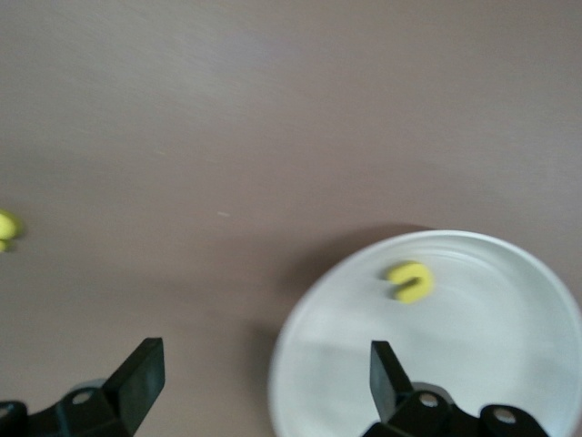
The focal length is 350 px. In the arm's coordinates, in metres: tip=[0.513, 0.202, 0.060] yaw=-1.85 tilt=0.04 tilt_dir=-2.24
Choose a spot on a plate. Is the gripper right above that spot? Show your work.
Plate: at (494, 336)
Spot straight below the gripper: (272, 297)
Error right in the picture ≈ 0.149 m
Error up in the picture ≈ -0.029 m
Picture right, in the arm's axes = (cos(yaw), sin(yaw)) = (cos(-1.85), sin(-1.85)) = (-0.276, -0.961)
Picture up, in the arm's axes = (-sin(yaw), cos(yaw)) = (0.961, -0.276)
Move = error right · picture right + error up · picture up = 0.149 · (-0.276, -0.961) + (-0.029) · (0.961, -0.276) = (-0.069, -0.135) m
New position = tip + move = (0.513, 0.202) + (-0.069, -0.135) = (0.444, 0.067) m
Length of the move = √((-0.069)² + (-0.135)²) = 0.152 m
Lined up (within 0.02 m)? 0.152 ≥ 0.02, so no
